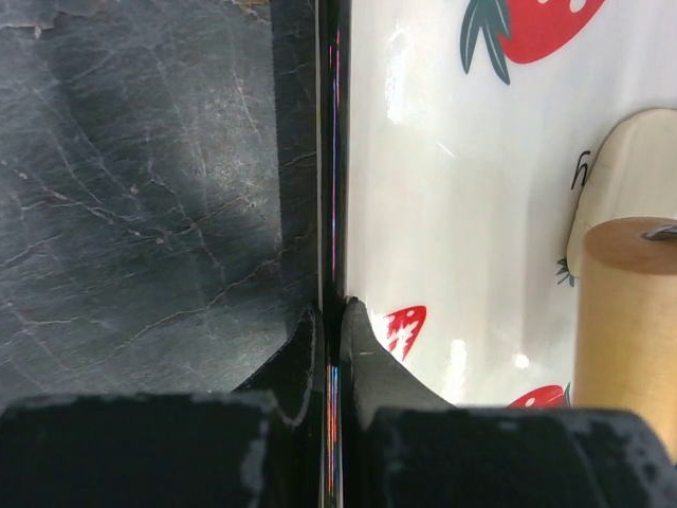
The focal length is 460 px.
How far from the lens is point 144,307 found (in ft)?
0.40

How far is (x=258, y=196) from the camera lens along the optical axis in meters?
0.13

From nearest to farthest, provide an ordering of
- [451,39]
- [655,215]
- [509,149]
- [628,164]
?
[451,39], [509,149], [628,164], [655,215]

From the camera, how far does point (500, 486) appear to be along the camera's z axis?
31 mm

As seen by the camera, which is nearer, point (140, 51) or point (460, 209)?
point (140, 51)

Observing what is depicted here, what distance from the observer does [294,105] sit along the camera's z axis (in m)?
0.12

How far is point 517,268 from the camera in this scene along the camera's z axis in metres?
0.20

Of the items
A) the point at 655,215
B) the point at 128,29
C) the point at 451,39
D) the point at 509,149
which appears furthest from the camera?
the point at 655,215

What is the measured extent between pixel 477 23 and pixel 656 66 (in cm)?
10.4

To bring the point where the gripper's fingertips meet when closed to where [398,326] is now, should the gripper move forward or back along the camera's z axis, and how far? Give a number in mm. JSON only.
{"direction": "forward", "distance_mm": 22}

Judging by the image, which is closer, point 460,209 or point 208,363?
point 208,363

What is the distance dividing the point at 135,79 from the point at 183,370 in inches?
3.22

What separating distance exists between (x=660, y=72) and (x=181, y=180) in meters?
0.20

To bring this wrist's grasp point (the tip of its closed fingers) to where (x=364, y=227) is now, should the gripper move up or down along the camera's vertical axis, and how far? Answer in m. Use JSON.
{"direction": "up", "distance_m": 0.028}

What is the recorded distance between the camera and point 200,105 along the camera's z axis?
11.0 cm

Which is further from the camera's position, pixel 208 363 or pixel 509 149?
pixel 509 149

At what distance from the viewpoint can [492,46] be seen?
0.462ft

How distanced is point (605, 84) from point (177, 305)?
17.5cm

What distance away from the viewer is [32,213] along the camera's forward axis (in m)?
0.10

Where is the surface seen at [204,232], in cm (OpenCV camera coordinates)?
(-3.6, -0.6, 12.3)

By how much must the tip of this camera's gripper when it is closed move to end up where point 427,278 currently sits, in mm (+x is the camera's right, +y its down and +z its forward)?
(34, -10, 20)

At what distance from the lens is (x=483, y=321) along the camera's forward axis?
198 millimetres

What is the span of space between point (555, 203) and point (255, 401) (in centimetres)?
18.5

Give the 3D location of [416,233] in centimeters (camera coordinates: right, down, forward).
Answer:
(2.7, -0.7, 15.7)

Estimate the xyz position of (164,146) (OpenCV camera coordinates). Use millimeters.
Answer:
(-42, -26, 109)

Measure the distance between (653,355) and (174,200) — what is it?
15.0 centimetres

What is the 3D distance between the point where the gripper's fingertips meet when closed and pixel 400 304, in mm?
30
